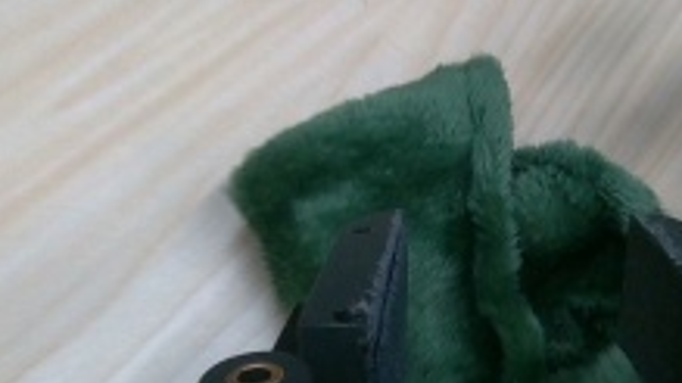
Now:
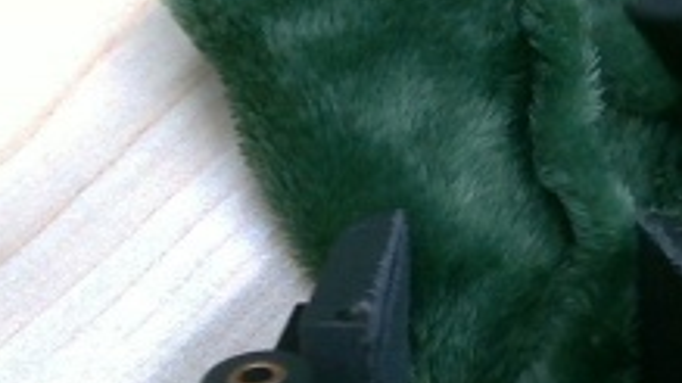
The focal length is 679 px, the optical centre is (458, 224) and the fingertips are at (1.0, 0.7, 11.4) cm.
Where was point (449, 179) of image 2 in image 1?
[420, 308]
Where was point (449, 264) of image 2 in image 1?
[424, 364]
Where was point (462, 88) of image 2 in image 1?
[427, 248]
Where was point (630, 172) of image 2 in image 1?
[538, 311]
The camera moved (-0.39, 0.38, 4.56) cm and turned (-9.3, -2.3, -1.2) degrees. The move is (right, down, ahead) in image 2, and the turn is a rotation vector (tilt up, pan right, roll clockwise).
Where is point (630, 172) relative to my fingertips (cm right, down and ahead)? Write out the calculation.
Same point in image 1: (538, 311)
Lens distortion: small
Corrected for the turn = (538, 311) rotated by (9.3, 2.3, 1.2) degrees = (564, 202)
Shift in x = 564 - 630 = -66 px
Pixels from centre = 564 - 458 = 106 px
Depth = (focal length * move right - pixels from centre * move ahead) / shift = (679 * (-0.39) - 106 * 4.56) / (-66) = (-264.81 - 483.36) / (-66) = -748.17 / (-66) = 11.3 cm
Right of the camera = (x - centre x) * depth / focal length = (630 - 458) * 11.3 / 679 = 2.9 cm
Down from the camera = (y - centre y) * depth / focal length = (172 - 224) * 11.3 / 679 = -0.9 cm
Offset = (right, down, depth) - fingertips = (2.9, -0.9, 11.3) - (1.0, 0.7, 11.4) = (1.9, -1.6, -0.1) cm
Would the fingertips close on that exact spot? maybe
